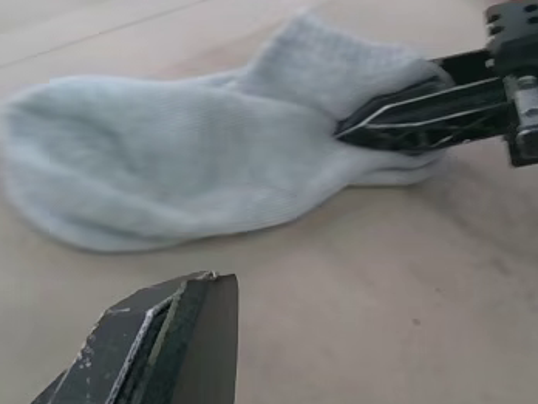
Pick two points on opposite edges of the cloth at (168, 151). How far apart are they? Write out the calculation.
Real size: about 14.9 cm
Endpoints: (4, 194), (368, 99)
Size in the image = sqrt((368 - 4)^2 + (194 - 99)^2) = 376 px
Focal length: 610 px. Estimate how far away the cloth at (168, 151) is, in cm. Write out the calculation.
Depth = focal length * real size / size in the image = 610 * 14.9 / 376 = 24.2 cm
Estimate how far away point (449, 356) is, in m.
0.224
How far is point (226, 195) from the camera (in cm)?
24.7
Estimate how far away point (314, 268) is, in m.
0.238
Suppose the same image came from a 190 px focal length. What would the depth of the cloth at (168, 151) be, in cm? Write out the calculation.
Depth = focal length * real size / size in the image = 190 * 14.9 / 376 = 7.5 cm
